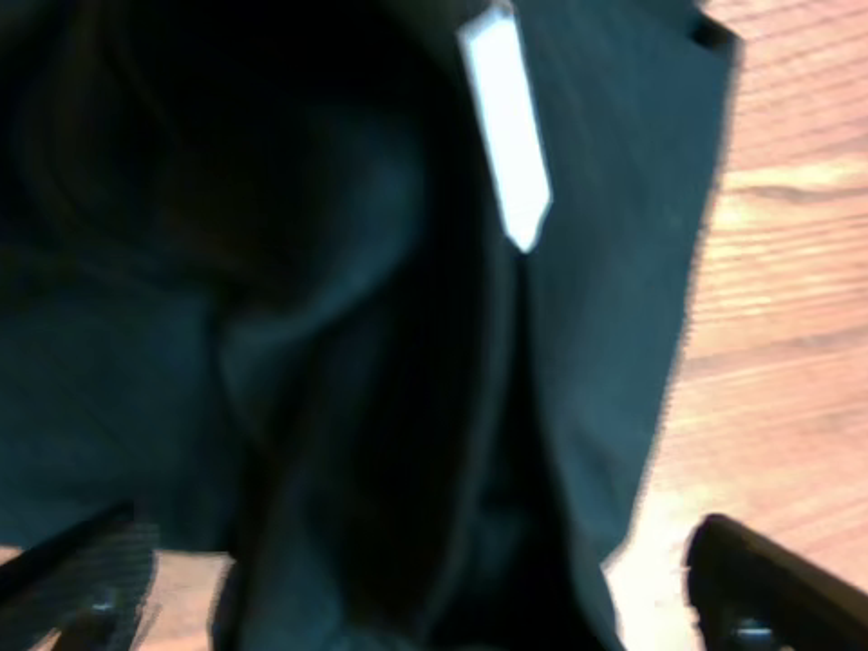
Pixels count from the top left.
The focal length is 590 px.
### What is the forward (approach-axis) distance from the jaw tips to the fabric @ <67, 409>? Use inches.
~3.4 in

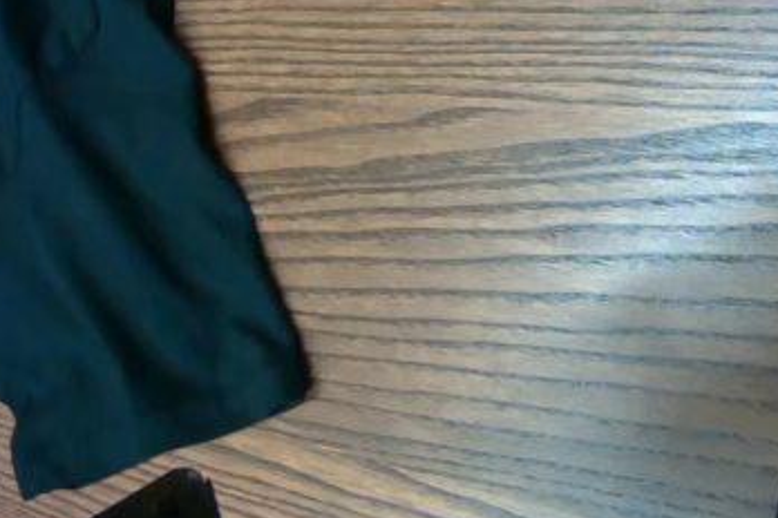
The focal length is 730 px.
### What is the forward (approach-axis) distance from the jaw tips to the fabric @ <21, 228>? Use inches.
~7.9 in

